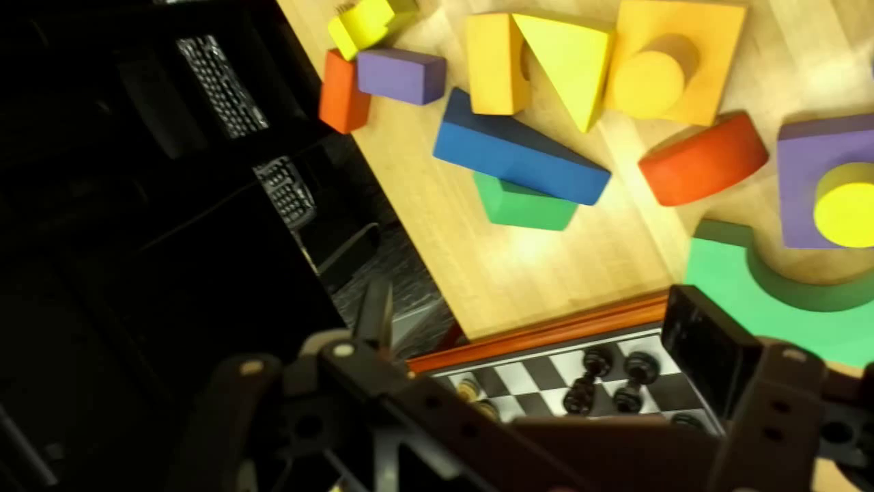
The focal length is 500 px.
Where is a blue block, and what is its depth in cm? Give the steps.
Location: (489, 144)
Edges: (442, 120), (594, 203)
Apparent size = √((594 − 442)² + (203 − 120)²) = 173 px
True size ≈ 15.0 cm
Distance = focal length × true size ÷ apparent size = 500 × 15.0 ÷ 173 = 43.4 cm
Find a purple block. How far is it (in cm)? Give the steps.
Location: (401, 74)
Edges: (357, 67), (444, 83)
Apparent size = √((444 − 357)² + (83 − 67)²) = 88 px
True size ≈ 8.4 cm
Distance = focal length × true size ÷ apparent size = 500 × 8.4 ÷ 88 = 47.7 cm
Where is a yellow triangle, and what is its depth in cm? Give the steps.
Location: (571, 45)
Edges: (547, 74), (613, 35)
Apparent size = √((613 − 547)² + (74 − 35)²) = 77 px
True size ≈ 5.2 cm
Distance = focal length × true size ÷ apparent size = 500 × 5.2 ÷ 77 = 33.8 cm
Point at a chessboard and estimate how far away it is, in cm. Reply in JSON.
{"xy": [523, 380], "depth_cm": 57.2}
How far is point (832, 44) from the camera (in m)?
0.31
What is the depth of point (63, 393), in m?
0.69
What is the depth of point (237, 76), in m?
1.04
